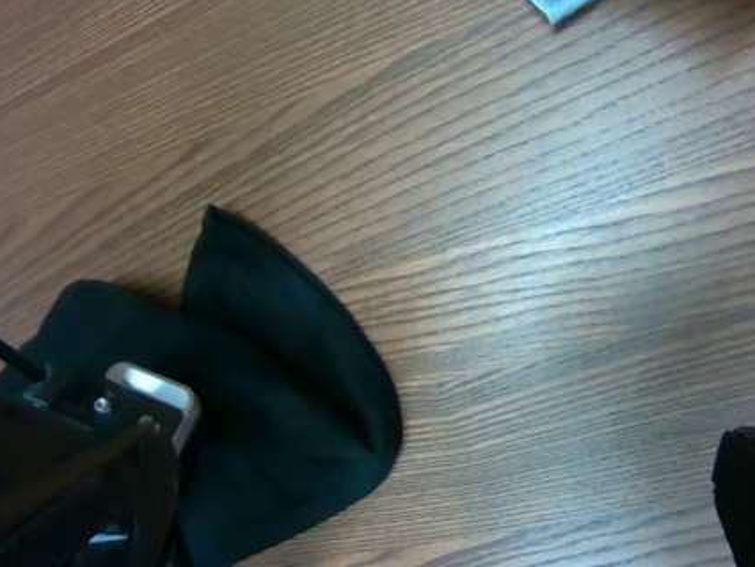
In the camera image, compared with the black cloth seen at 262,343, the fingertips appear lower.
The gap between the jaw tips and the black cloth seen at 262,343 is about 29.0 centimeters.
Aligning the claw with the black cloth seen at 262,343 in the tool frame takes 11.6 centimeters to the left and 13.5 centimeters down.
